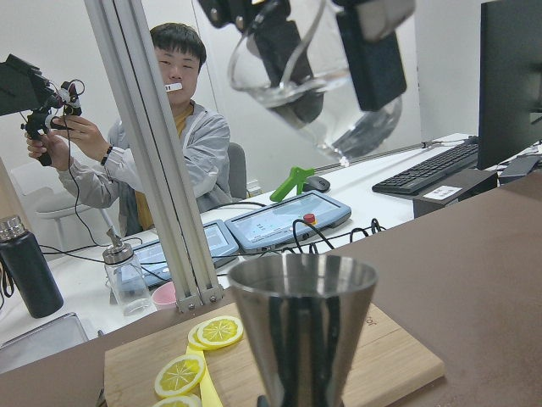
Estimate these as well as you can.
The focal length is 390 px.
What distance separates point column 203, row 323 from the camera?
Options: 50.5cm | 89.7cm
50.5cm
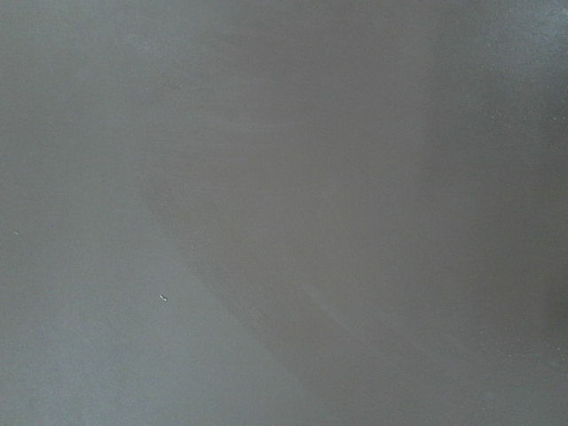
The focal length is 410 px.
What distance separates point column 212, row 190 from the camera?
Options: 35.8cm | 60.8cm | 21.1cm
35.8cm
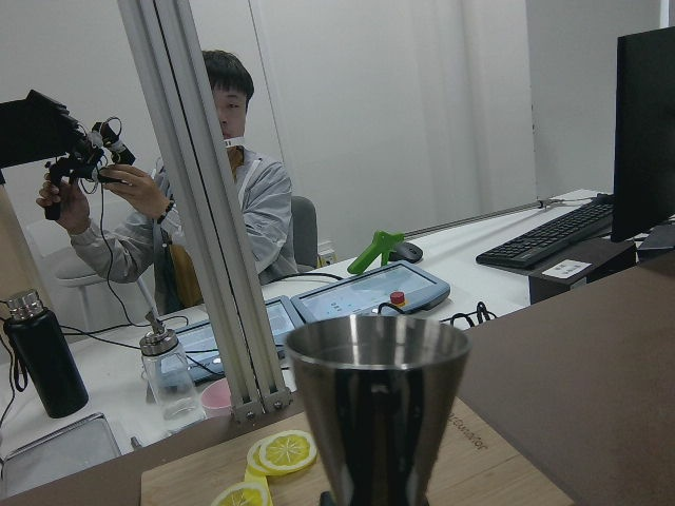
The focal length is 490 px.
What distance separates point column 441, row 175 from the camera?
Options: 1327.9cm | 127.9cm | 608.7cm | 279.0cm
279.0cm
